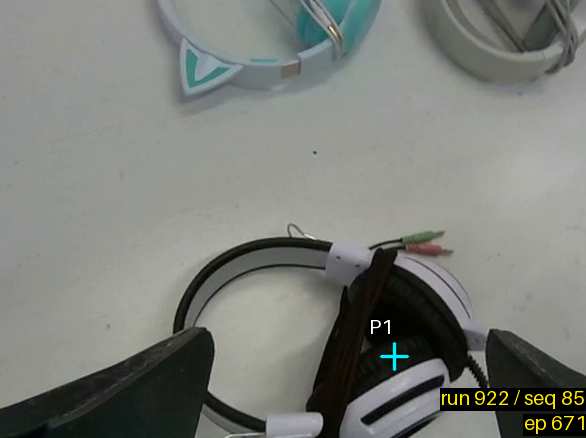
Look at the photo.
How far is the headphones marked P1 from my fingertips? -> 16.7 cm
